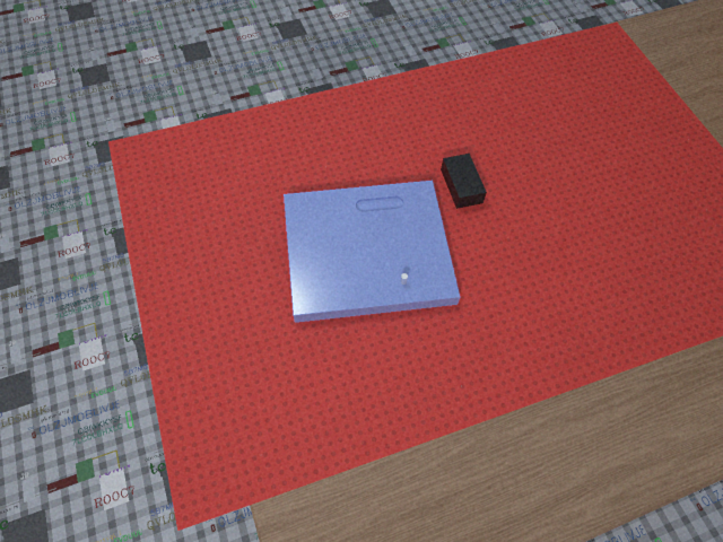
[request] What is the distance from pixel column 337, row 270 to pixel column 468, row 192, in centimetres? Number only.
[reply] 16
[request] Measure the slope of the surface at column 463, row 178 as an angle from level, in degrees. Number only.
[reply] 0
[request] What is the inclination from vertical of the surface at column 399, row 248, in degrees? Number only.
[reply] 90
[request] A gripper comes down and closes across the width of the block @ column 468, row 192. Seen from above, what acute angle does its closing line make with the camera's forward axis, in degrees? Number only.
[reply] 76
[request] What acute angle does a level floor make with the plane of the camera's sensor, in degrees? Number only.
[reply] 29
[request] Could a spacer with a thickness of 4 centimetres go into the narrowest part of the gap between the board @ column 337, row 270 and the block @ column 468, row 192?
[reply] No.
